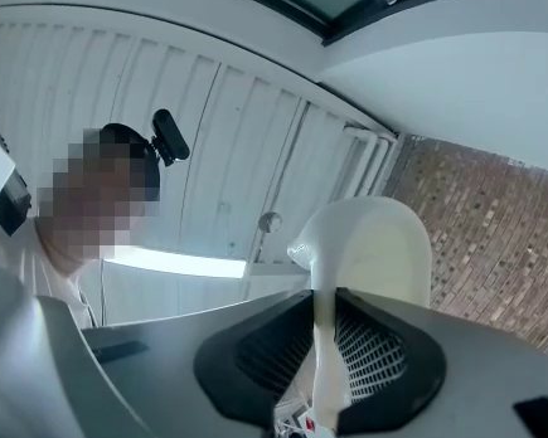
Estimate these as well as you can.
<question>Q: distance between the surface at 325,139 and the surface at 217,95, in meters?</question>
<answer>1.09 m</answer>
<question>Q: distance between the surface at 364,110 and the surface at 195,171, in meters?</question>
<answer>1.67 m</answer>
<question>Q: distance between the surface at 291,180 and the surface at 466,132, in meters?</question>
<answer>1.59 m</answer>
<question>Of the two, the surface at 195,171 and the surface at 217,95, which is closest to the camera?</question>
<answer>the surface at 217,95</answer>
<question>Is the surface at 364,110 less than 2.7 m out from the lens? True or false?</question>
<answer>true</answer>
<question>Determine the additional camera distance of the surface at 291,180 over the surface at 466,132. In meters, please.</question>
<answer>1.13 m</answer>
